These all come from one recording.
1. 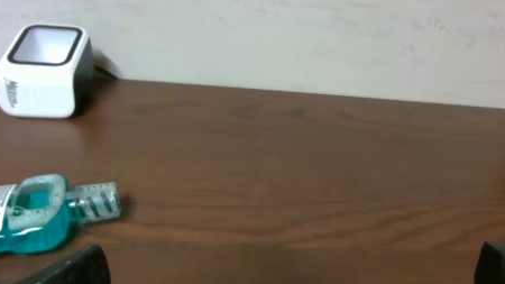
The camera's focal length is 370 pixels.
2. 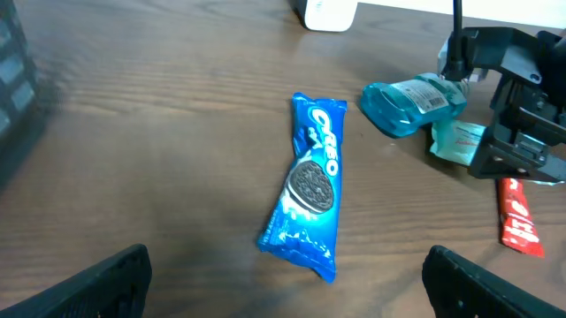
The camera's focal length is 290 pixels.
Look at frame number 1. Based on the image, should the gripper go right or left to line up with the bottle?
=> left
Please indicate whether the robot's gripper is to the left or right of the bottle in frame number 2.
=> left
